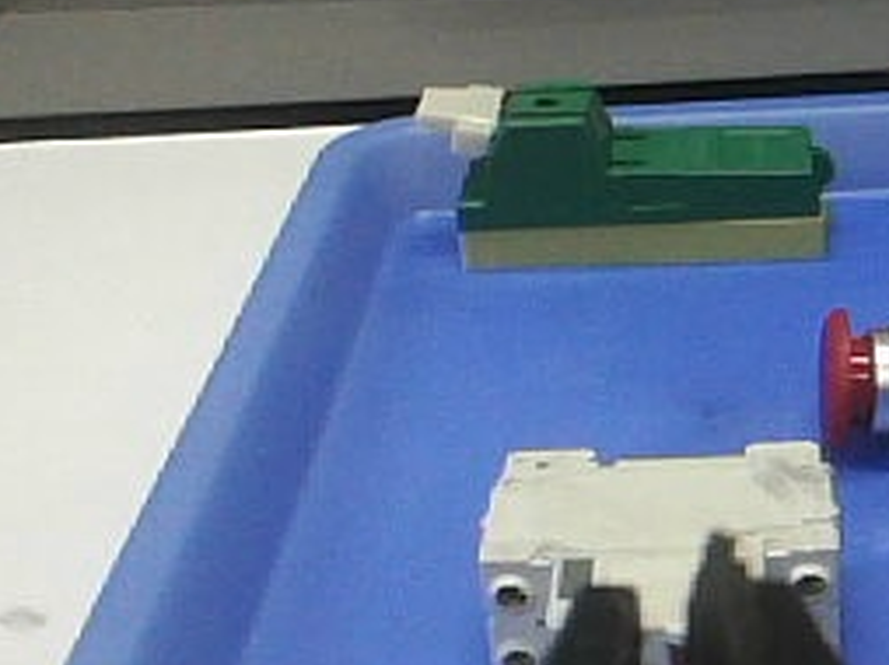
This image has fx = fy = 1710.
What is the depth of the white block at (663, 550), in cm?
36.2
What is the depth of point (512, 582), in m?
0.358
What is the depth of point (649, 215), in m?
0.545
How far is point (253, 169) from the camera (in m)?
0.645
